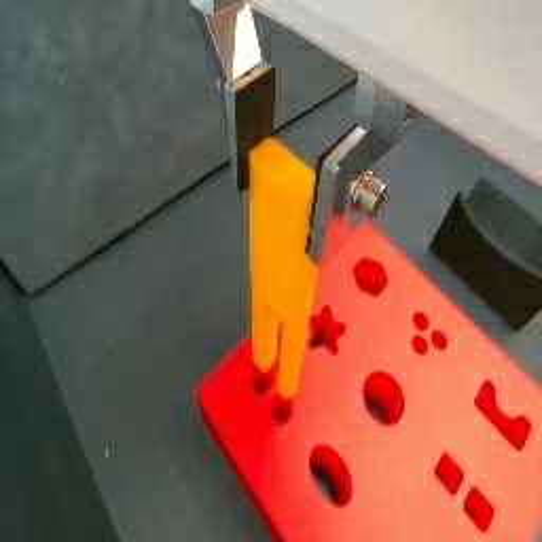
proximity winner the point at (151, 403) vs the point at (488, 462): The point at (488, 462).
estimated depth of the point at (274, 310): 20 centimetres.
depth at the point at (428, 70): 6 centimetres.
distance from camera to the point at (449, 53): 6 centimetres.
shallower of the point at (449, 449) and the point at (502, 288): The point at (449, 449).
range the point at (151, 403) to the point at (274, 310): 18 centimetres.
